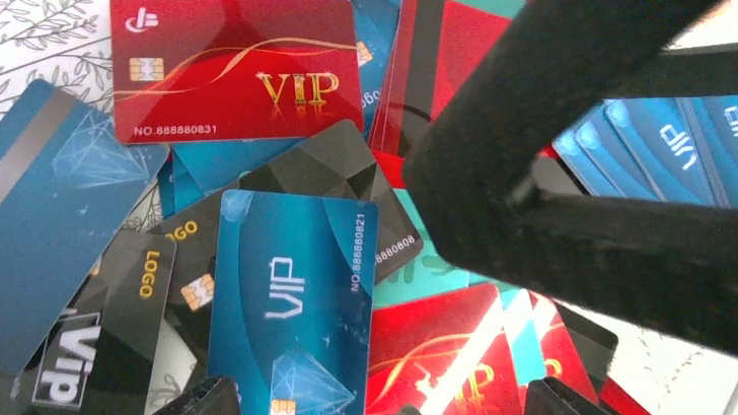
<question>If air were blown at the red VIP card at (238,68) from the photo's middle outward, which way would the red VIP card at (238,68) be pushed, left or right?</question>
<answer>Left.</answer>
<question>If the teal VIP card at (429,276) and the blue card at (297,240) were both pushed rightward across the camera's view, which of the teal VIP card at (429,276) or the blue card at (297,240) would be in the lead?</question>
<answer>The teal VIP card.</answer>
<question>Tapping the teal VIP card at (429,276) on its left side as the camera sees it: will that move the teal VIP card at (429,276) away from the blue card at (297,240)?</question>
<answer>Yes.</answer>
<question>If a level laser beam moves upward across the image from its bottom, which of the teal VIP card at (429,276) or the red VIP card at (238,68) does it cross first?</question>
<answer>The teal VIP card.</answer>
